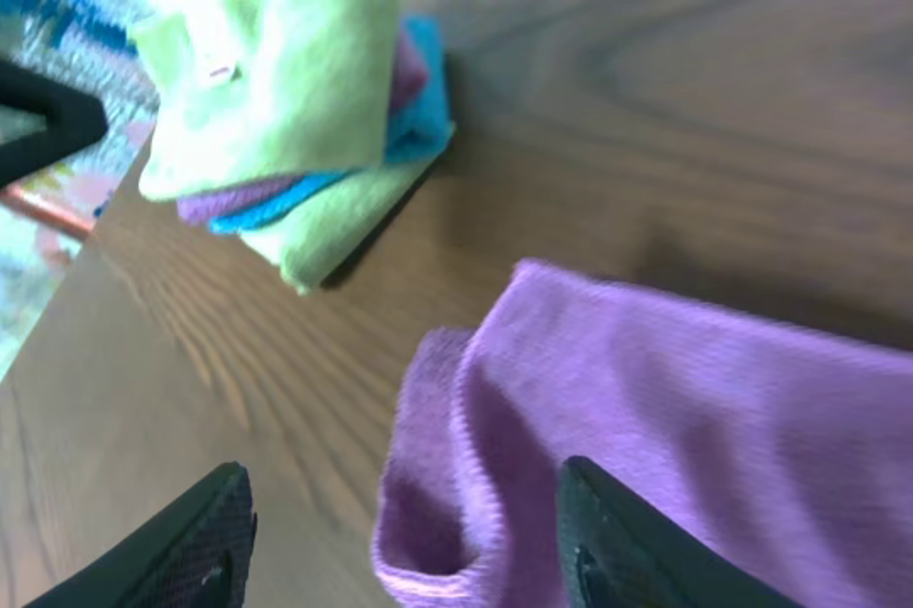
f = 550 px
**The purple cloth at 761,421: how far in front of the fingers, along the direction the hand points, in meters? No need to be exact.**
About 0.04 meters.

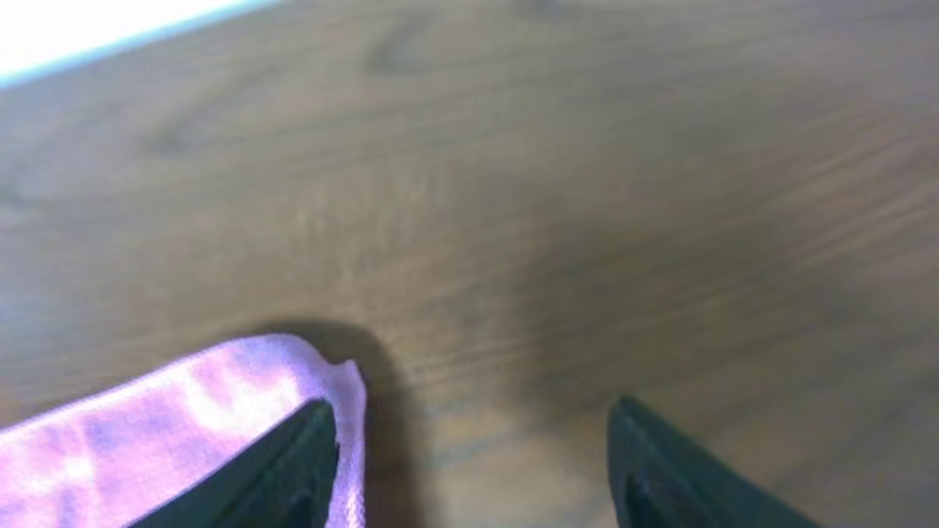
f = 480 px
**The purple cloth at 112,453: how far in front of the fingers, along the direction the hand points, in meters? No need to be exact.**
About 0.08 meters.

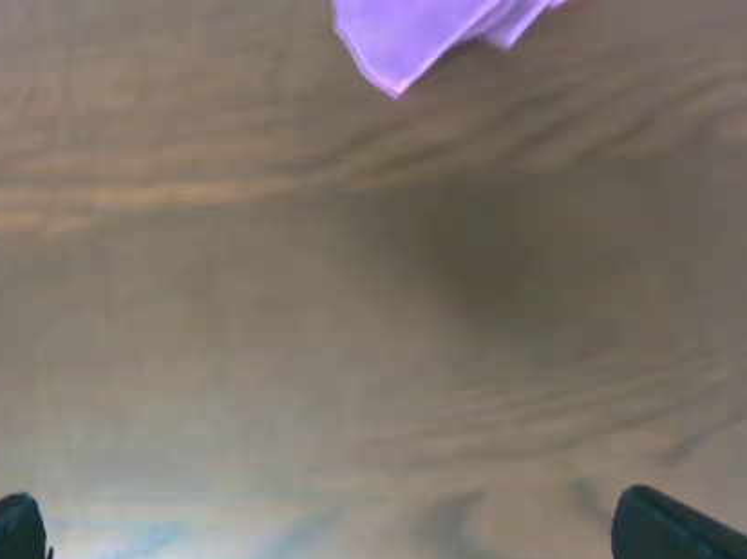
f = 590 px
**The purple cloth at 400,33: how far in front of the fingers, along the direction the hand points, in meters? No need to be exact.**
About 0.33 meters.

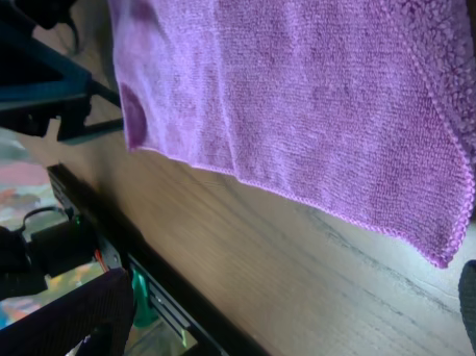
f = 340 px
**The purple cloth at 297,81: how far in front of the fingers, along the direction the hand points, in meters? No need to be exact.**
About 0.09 meters.

